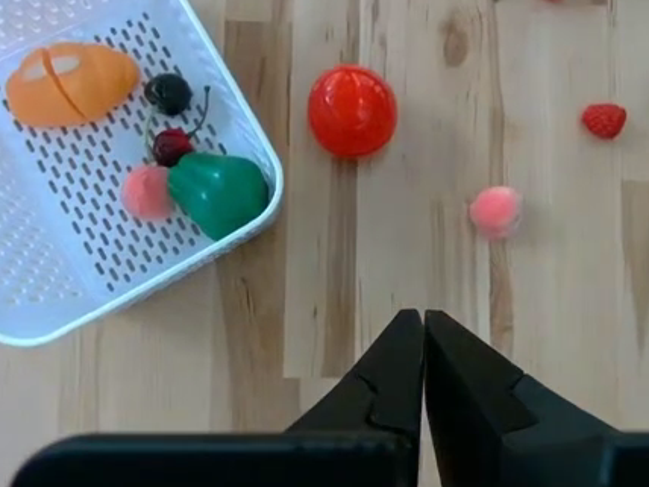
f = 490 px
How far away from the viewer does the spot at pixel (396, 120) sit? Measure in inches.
about 13 in
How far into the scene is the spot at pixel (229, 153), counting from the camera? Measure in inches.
about 13 in
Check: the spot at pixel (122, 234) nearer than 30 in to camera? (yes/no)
yes
